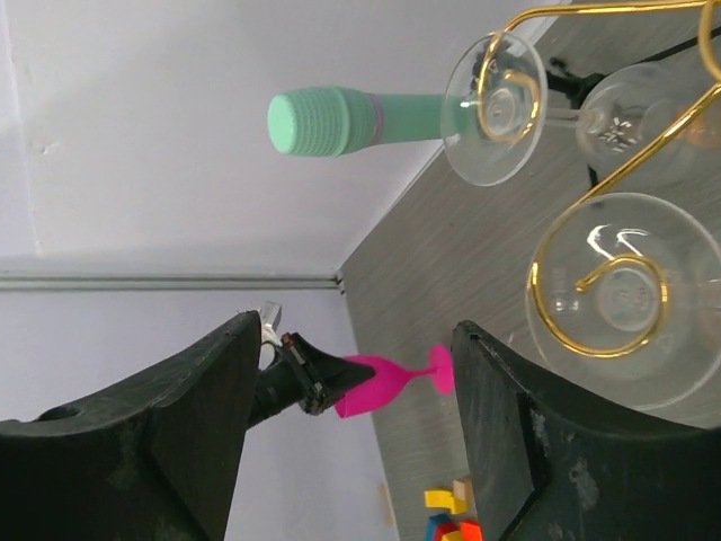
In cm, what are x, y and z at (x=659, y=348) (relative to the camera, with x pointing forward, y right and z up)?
(14.6, 9.0, -2.4)

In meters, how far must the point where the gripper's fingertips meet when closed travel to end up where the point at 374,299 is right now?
0.840

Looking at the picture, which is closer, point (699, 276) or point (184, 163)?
point (699, 276)

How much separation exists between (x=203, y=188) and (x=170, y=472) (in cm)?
76.0

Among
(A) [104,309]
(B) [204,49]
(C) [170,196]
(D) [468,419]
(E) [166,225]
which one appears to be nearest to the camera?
(D) [468,419]

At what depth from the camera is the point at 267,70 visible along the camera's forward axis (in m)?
0.614

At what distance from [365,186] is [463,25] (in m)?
0.330

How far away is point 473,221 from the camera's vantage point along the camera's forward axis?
0.728 metres

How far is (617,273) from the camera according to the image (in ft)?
0.521

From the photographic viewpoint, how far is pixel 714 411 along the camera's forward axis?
43.6 cm

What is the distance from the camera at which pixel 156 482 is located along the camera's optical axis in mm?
76

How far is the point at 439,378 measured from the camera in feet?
2.599

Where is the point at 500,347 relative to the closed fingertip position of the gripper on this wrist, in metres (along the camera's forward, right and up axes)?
(-0.033, 0.036, -0.001)

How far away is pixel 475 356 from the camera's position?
0.380 feet

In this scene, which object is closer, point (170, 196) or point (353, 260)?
point (170, 196)

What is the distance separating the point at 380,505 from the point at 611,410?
1030 millimetres

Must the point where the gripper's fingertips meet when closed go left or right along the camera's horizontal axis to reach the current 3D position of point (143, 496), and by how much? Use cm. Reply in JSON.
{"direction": "left", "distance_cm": 3.0}

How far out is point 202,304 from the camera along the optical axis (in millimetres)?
1028

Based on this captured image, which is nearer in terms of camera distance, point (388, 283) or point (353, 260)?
point (388, 283)

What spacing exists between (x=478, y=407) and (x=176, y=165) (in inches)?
28.02

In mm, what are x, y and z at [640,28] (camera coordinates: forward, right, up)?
(501, 291, 251)

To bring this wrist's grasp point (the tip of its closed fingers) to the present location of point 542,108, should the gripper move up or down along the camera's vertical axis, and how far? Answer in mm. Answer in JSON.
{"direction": "up", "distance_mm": 84}

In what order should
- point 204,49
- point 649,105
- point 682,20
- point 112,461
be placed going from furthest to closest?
point 204,49 > point 682,20 > point 649,105 > point 112,461

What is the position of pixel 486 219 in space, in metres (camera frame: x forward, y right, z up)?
(0.702, 0.181, 0.074)

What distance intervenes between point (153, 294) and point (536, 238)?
0.751 meters

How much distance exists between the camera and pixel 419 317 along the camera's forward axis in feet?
2.783

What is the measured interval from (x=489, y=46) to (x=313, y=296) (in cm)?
96.3
